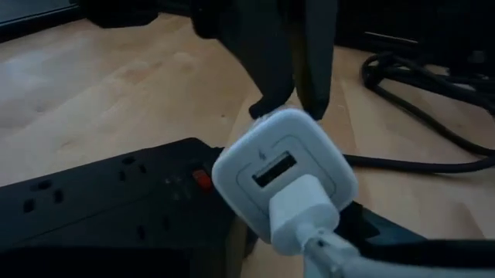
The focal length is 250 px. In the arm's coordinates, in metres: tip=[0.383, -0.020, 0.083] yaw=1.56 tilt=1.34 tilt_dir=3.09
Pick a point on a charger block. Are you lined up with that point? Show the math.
Charger block: at (319, 154)
Where the gripper would land if lowered vertically: below the picture
Error right in the picture ≈ 0.007 m
Error up in the picture ≈ -0.016 m (measured parallel to the ground, though from here the point appears above the landing spot)
Picture right, in the arm's axes = (cos(yaw), sin(yaw)) = (cos(1.56), sin(1.56)) = (0.011, 1.000)
Picture up, in the arm's axes = (-sin(yaw), cos(yaw)) = (-1.000, 0.011)
Move = error right · picture right + error up · picture up = 0.007 · (0.011, 1.000) + (-0.016) · (-1.000, 0.011) = (0.016, 0.007) m
Goal = tip + move = (0.383, -0.020) + (0.016, 0.007) = (0.399, -0.013) m
Length of the move = √(0.016² + 0.007²) = 0.017 m
Lined up (within 0.02 m)? 0.017 < 0.02, so yes
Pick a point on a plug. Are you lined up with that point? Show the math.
Plug: at (304, 210)
Where the gripper would land if lowered vertically: below the picture
Error right in the picture ≈ 0.002 m
Error up in the picture ≈ -0.032 m (measured parallel to the ground, though from here the point appears above the landing spot)
Picture right, in the arm's axes = (cos(yaw), sin(yaw)) = (cos(1.56), sin(1.56)) = (0.011, 1.000)
Picture up, in the arm's axes = (-sin(yaw), cos(yaw)) = (-1.000, 0.011)
Move = error right · picture right + error up · picture up = 0.002 · (0.011, 1.000) + (-0.032) · (-1.000, 0.011) = (0.032, 0.002) m
Goal = tip + move = (0.383, -0.020) + (0.032, 0.002) = (0.415, -0.018) m
Length of the move = √(0.032² + 0.002²) = 0.032 m
Lined up (within 0.02 m)? 0.032 ≥ 0.02, so no
